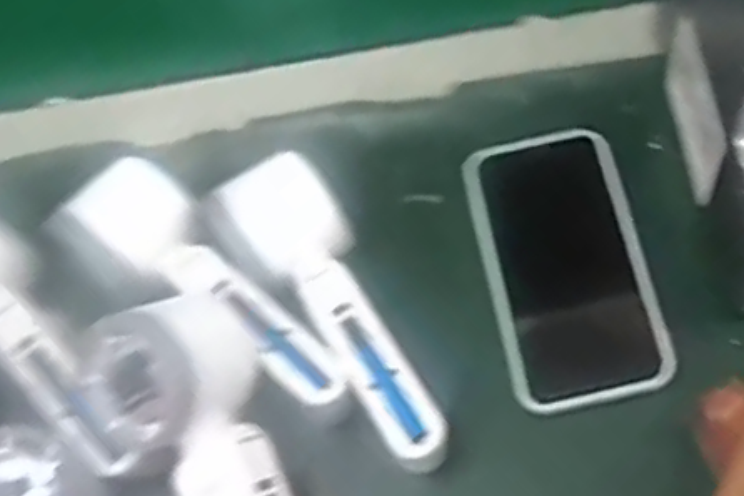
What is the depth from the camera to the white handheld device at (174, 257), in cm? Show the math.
Edges: (107, 167), (330, 417)
Real size parallel to the image plane ≈ 15.7 cm
Size in pixels = √((330 − 107)² + (417 − 167)²) = 335 px
Focal length ≈ 950 px
Distance from the camera = focal length × real size ÷ size in pixels = 950 × 15.7 ÷ 335 = 44.5 cm
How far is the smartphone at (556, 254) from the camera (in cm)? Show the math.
Edges: (535, 136), (602, 403)
Real size parallel to the image plane ≈ 13.7 cm
Size in pixels = √((602 − 535)² + (403 − 136)²) = 275 px
Distance from the camera = focal length × real size ÷ size in pixels = 950 × 13.7 ÷ 275 = 47.3 cm
